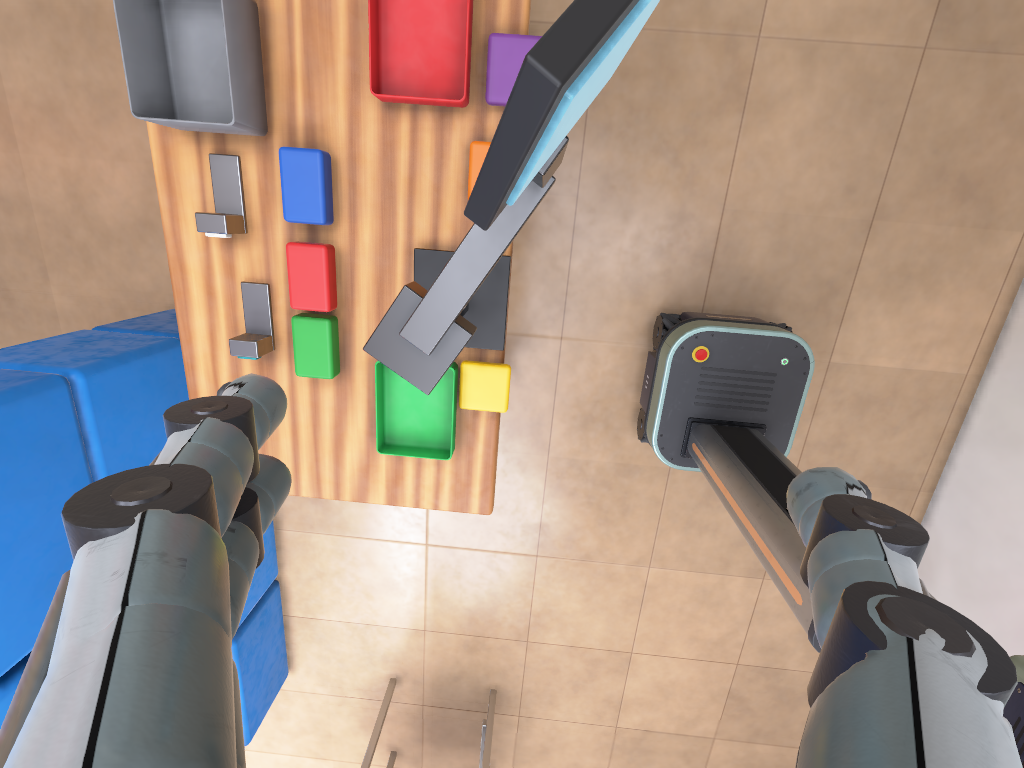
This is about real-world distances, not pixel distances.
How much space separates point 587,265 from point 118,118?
153.8cm

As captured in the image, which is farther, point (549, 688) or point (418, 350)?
point (549, 688)

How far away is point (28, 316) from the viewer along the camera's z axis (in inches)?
67.28

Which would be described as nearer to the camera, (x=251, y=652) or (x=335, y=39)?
(x=335, y=39)

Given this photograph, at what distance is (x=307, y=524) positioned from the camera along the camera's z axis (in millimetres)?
1927

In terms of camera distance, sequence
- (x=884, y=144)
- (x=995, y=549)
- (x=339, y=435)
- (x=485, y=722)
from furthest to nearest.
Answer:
(x=485, y=722) → (x=995, y=549) → (x=884, y=144) → (x=339, y=435)

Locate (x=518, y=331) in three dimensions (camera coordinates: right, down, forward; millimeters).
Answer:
(22, -179, 1621)

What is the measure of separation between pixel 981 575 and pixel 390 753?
2.535 metres

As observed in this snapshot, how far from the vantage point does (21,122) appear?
1.500 meters

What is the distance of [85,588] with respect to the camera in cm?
5.5

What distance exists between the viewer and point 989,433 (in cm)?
153.7

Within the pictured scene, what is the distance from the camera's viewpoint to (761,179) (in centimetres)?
142.9

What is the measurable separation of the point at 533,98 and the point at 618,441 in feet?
5.305

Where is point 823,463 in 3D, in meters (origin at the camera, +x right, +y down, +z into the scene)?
(1.123, 0.286, 1.711)

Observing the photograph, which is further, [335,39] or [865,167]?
[865,167]

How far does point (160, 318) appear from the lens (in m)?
1.500

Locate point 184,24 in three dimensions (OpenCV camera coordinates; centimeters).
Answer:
(-48.7, -53.4, 70.5)

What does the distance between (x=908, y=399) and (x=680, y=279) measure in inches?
35.42

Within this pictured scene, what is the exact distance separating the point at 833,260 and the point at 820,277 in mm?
60

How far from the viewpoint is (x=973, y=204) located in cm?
141.7

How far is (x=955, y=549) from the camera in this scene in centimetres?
161.8

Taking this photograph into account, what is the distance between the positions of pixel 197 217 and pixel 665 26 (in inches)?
51.64

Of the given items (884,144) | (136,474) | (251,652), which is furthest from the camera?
(251,652)
